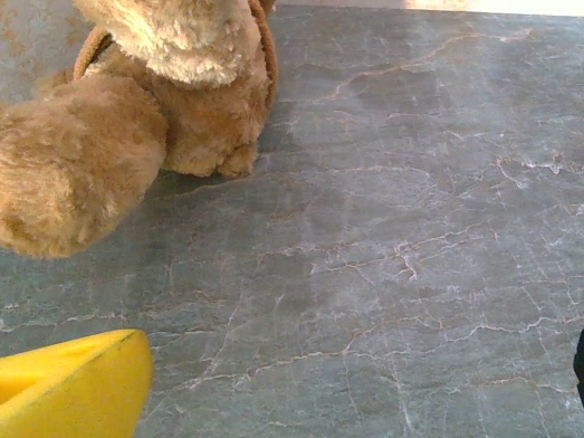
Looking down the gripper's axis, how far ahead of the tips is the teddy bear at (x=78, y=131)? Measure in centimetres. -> 8.9 cm.
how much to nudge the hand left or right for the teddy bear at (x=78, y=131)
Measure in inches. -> Left by 4.2 in.
